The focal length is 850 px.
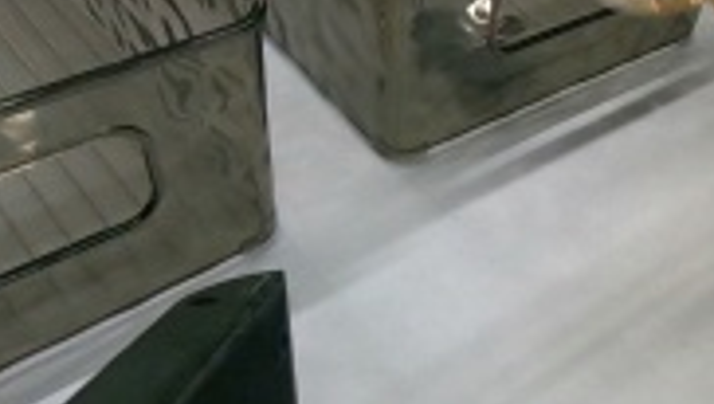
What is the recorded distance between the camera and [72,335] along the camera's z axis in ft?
0.764

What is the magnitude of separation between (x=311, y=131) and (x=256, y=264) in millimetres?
58

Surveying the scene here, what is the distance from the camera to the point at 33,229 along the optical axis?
25.7cm

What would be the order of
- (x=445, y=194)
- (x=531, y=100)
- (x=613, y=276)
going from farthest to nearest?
(x=531, y=100) > (x=445, y=194) > (x=613, y=276)

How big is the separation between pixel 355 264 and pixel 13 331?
0.086 m

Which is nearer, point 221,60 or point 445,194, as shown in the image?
point 221,60

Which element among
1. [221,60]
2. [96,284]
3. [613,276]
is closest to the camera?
[221,60]

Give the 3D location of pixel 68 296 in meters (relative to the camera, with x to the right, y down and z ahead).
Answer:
(-0.067, 0.023, 0.222)

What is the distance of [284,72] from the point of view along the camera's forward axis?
30.9cm

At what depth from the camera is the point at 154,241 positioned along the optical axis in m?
0.227

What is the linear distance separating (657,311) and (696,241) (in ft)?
0.111

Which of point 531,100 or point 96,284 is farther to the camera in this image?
point 531,100

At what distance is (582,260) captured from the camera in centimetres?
25.0

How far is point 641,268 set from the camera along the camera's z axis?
24.8 centimetres

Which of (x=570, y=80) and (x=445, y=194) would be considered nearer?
(x=445, y=194)

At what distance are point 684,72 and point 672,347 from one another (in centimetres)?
13.2

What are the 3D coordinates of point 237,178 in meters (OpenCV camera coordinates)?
(-0.029, -0.006, 0.231)

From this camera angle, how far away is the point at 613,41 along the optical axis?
0.982ft

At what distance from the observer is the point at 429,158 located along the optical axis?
0.920ft

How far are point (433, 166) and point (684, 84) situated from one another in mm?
109

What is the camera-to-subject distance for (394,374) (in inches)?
8.83

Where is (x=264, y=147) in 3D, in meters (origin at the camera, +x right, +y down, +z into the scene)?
(-0.022, -0.014, 0.231)

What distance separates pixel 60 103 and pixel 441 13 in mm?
104
